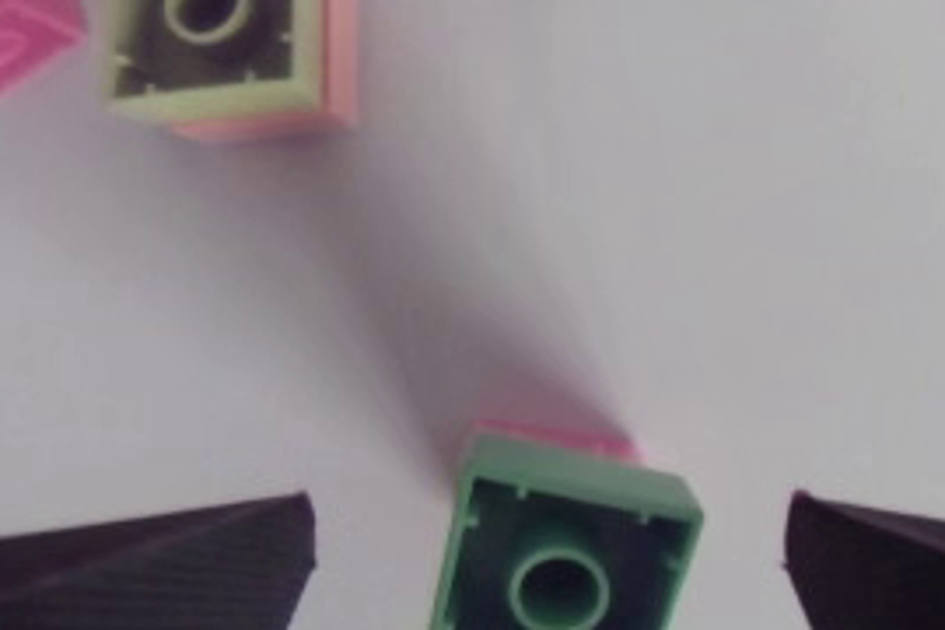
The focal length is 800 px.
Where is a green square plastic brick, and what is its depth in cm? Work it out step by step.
Position in the image: (572, 523)
Edge pixels: (450, 548), (672, 598)
Size in pixels = √((672 − 450)² + (598 − 548)²) = 228 px
True size ≈ 3.1 cm
Depth = focal length × true size ÷ size in pixels = 800 × 3.1 ÷ 228 = 10.9 cm
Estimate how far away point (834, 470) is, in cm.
15.5
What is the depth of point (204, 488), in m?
0.153
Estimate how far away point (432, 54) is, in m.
0.148
